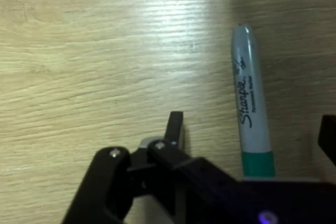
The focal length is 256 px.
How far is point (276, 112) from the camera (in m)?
0.191
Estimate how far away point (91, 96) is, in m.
0.191
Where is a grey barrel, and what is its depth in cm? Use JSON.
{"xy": [255, 140], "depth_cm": 17.8}
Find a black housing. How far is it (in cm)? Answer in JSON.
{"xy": [294, 198], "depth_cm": 8.8}
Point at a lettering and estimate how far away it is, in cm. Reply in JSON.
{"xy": [244, 102], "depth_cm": 18.2}
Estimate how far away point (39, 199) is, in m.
0.188
